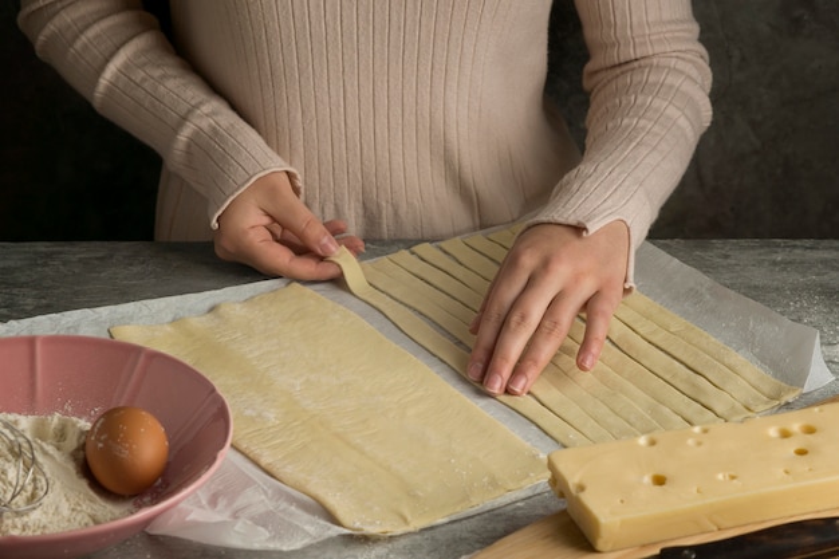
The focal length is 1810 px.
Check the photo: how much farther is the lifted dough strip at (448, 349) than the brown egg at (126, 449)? Roughly 21.7 cm farther from the camera.
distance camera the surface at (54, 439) Estimated at 100.4 cm.
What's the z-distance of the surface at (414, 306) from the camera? That's 122.6 cm.
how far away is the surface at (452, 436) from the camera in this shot Somewhere near 107.0 cm.
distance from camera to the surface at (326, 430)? 107.1 cm, roughly.
